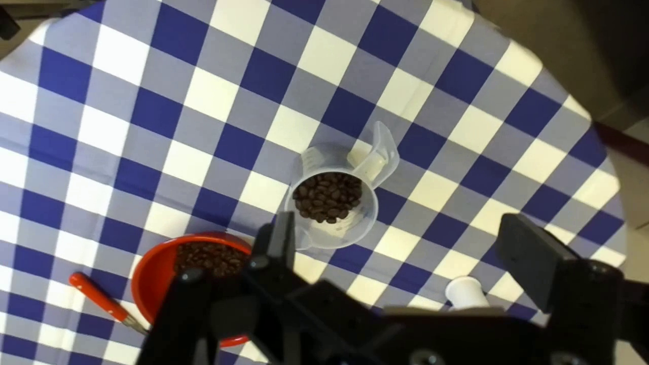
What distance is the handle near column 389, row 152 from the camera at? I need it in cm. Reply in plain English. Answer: The distance from the camera to the handle near column 389, row 152 is 38.0 centimetres.
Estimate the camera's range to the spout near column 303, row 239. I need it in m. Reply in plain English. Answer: The range from the camera to the spout near column 303, row 239 is 0.396 metres.
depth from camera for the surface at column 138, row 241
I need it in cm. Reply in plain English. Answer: The surface at column 138, row 241 appears at a camera distance of 45.1 centimetres.
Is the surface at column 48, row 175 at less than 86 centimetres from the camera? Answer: Yes.
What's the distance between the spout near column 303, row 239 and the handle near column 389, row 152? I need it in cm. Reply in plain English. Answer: The distance from the spout near column 303, row 239 to the handle near column 389, row 152 is 12.9 centimetres.
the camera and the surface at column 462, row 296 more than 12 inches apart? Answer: Yes.
